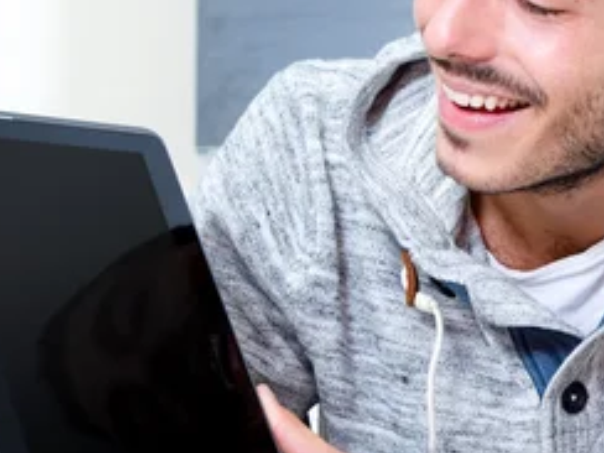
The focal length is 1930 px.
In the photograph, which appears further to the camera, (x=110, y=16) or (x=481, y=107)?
(x=110, y=16)

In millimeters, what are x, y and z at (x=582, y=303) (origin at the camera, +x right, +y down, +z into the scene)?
(229, 63, 1569)

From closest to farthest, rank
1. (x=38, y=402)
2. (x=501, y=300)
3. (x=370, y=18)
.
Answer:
(x=38, y=402), (x=501, y=300), (x=370, y=18)

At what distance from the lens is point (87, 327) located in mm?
1212

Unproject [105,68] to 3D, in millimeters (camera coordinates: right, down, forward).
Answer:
(-315, -254, 3122)

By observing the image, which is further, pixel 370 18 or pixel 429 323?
pixel 370 18

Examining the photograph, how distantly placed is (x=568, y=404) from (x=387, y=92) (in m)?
0.33

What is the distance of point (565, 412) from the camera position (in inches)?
58.1

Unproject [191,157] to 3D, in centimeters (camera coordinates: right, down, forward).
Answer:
(-17, -11, 307)

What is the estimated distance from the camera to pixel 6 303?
46.1 inches

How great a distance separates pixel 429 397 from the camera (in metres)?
1.50

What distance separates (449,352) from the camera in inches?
59.7

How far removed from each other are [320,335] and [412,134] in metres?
0.18

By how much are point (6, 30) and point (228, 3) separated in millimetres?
495

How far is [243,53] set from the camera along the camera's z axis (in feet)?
9.11

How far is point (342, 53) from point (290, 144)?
118 cm

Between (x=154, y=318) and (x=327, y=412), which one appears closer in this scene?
(x=154, y=318)

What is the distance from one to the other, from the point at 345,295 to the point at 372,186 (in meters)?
0.09

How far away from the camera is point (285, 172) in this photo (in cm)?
159

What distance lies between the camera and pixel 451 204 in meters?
1.54

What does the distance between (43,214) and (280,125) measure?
0.43m

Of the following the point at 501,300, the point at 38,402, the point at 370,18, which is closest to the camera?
the point at 38,402

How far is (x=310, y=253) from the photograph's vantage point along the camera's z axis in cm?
155
